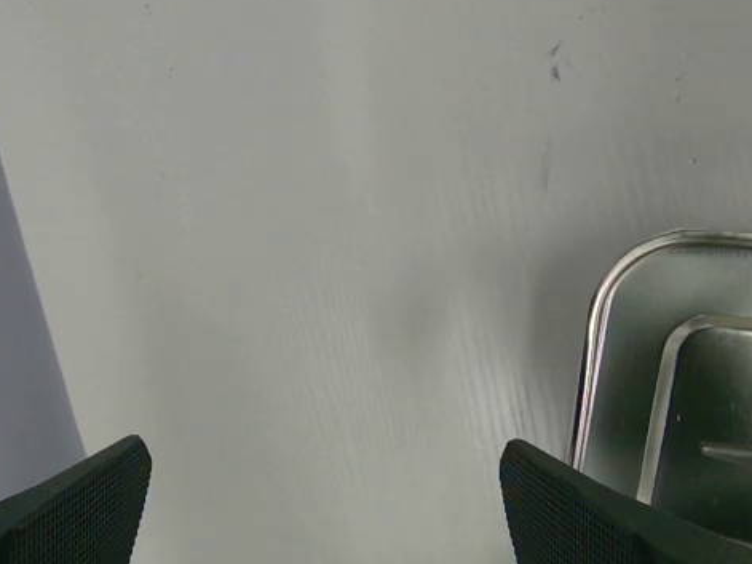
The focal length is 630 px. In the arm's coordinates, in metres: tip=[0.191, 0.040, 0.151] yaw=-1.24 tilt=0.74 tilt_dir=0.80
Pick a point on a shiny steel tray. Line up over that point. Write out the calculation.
Shiny steel tray: pixel (703, 408)
Where the gripper would land: (446, 348)
Offset right in the picture ~ 0.102 m
Offset up in the picture ~ -0.016 m
Picture right, in the arm's axes = (cos(yaw), sin(yaw)) = (cos(-1.24), sin(-1.24)) = (0.325, -0.946)
Picture up, in the arm's axes = (-sin(yaw), cos(yaw)) = (0.946, 0.325)
Move = offset right * picture right + offset up * picture up = 0.102 * (0.325, -0.946) + (-0.016) * (0.946, 0.325) = (0.018, -0.102) m
Goal = tip + move = (0.191, 0.040) + (0.018, -0.102) = (0.209, -0.062) m
Distance to move = sqrt(0.018**2 + (-0.102)**2) = 0.104 m
Lined up before moving (within 0.02 m)? 0.104 >= 0.02, so no
